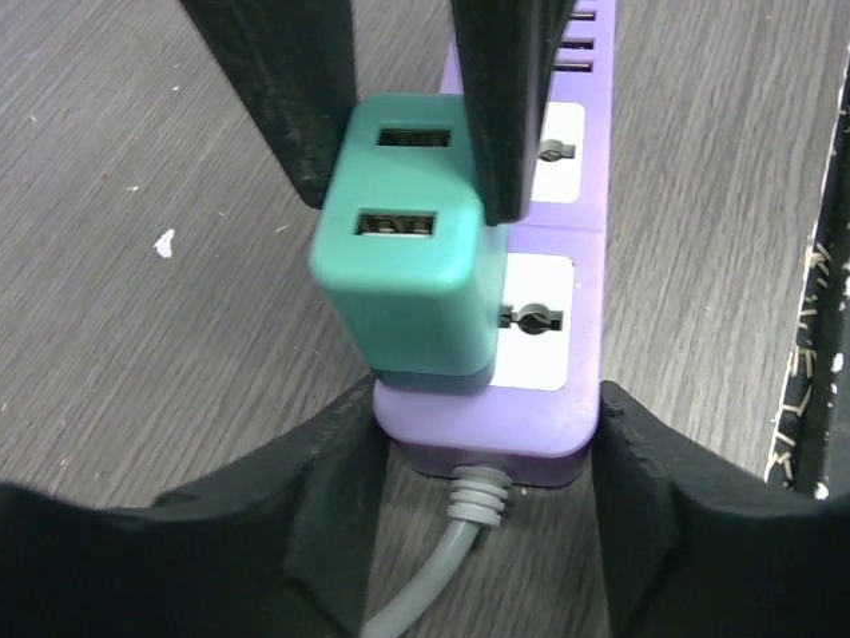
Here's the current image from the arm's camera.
If the photo is trimmed a little at a time from the bottom, which of the teal USB plug or the purple power strip gets cut off first?
(A) the teal USB plug
(B) the purple power strip

B

In a NumPy image array indexed as img[row, col] with row 0 at the top, is the row index of the teal USB plug larger than that of the purple power strip?
(A) yes
(B) no

B

